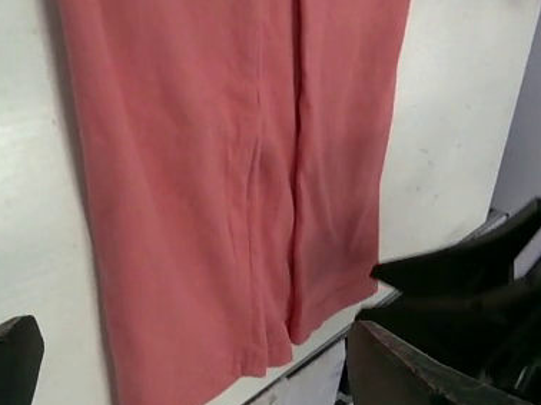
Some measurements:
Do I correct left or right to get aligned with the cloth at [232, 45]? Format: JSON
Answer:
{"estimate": "right"}
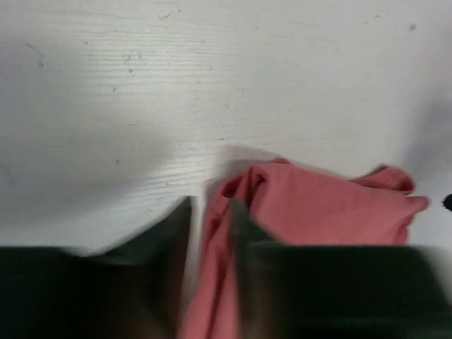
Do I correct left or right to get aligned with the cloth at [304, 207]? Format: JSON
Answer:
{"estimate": "right"}
